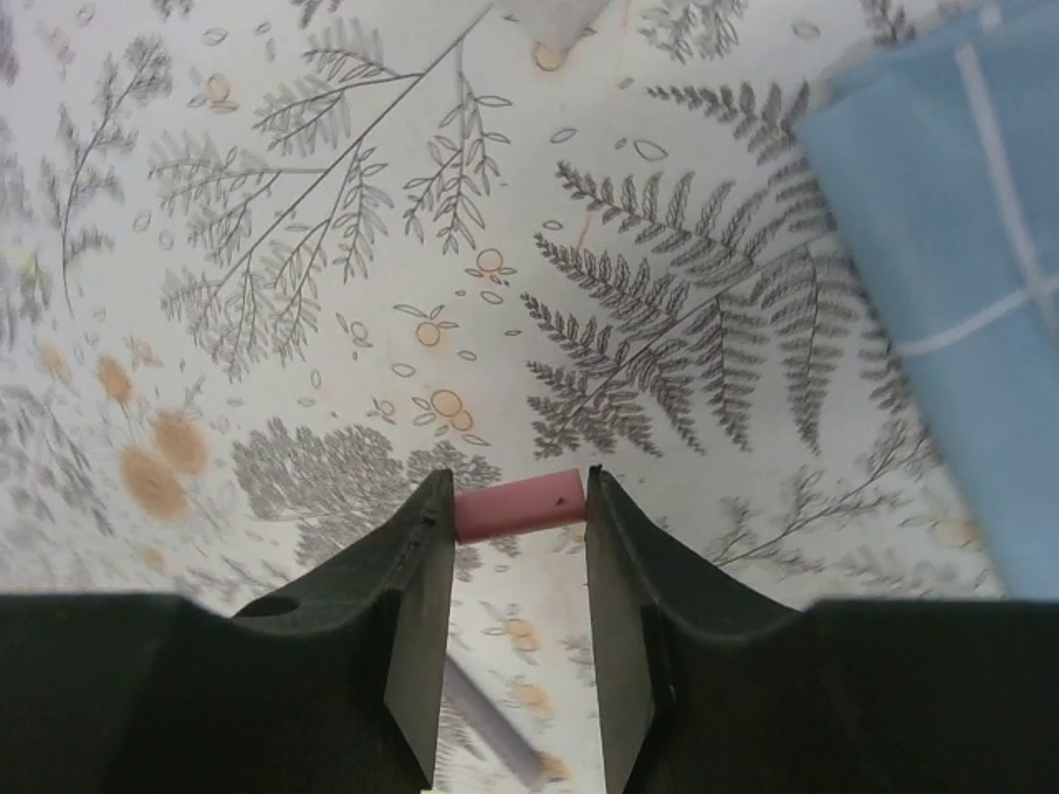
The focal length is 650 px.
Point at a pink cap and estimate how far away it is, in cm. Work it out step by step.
Position in the image: (541, 503)
Edge pixels: (514, 483), (524, 532)
Size in the image = √((524 - 514)² + (532 - 483)²) = 50 px
True size ≈ 1.1 cm
Depth = focal length · true size / size in the image = 650 · 1.1 / 50 = 14.3 cm
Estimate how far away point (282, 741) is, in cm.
5.4
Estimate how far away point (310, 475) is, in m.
0.257
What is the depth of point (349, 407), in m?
0.232
